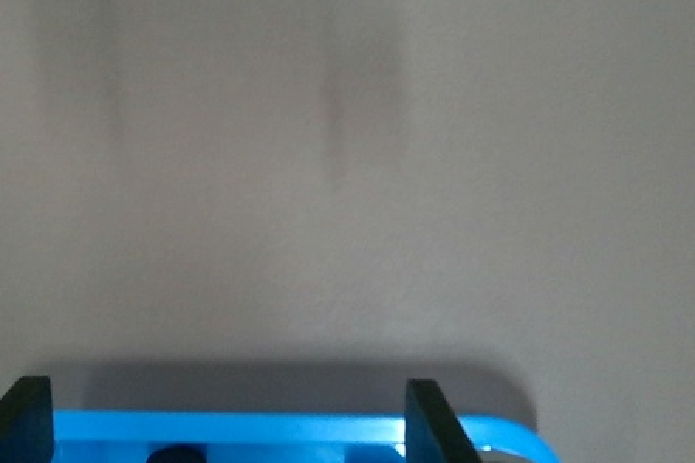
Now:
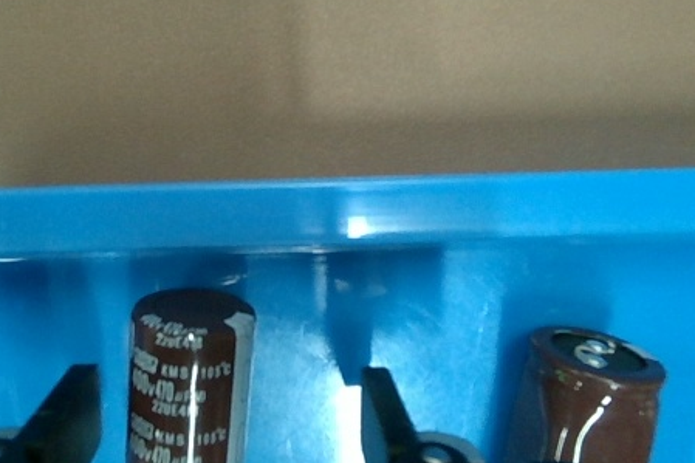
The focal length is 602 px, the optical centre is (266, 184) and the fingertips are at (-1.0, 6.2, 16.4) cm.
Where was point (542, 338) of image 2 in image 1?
out of view
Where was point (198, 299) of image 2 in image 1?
[179, 456]
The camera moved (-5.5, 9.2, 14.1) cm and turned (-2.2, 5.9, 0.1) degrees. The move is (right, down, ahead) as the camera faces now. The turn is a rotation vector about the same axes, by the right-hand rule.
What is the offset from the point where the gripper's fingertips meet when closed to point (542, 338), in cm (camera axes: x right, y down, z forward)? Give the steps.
In image 1: out of view, so can't triangulate
Estimated depth ~ 15.1 cm
Right of the camera = (x - centre x) * depth / focal length = (542 - 266) * 15.1 / 602 = 6.9 cm
Down from the camera = (y - centre y) * depth / focal length = (338 - 184) * 15.1 / 602 = 3.9 cm
From the fingertips = (right, down, depth) - fingertips = (6.9, 3.9, 15.1) - (-1.0, 6.2, 16.4) = (7.9, -2.3, -1.3) cm
If I closed now, would that point be between the fingertips? no
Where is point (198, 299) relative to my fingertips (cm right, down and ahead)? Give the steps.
In image 1: (179, 456)
Lens distortion: small
With the camera's turn undone = (179, 456) rotated by (2.2, -5.9, -0.1) degrees = (117, 434)
Shift in y = 434 - 299 = 135 px
Pixels from centre = 434 - 184 = 250 px
Depth = (focal length * move down - pixels from centre * move ahead) / shift = (602 * 9.2 - 250 * 14.1) / 135 = (5538.4 - 3525) / 135 = 2013.4 / 135 = 14.9 cm
Right of the camera = (x - centre x) * depth / focal length = (198 - 266) * 14.9 / 602 = -1.7 cm
Down from the camera = (y - centre y) * depth / focal length = (299 - 184) * 14.9 / 602 = 2.8 cm
From the fingertips = (right, down, depth) - fingertips = (-1.7, 2.8, 14.9) - (-1.0, 6.2, 16.4) = (-0.7, -3.4, -1.5) cm
If I closed now, would that point be between the fingertips? no
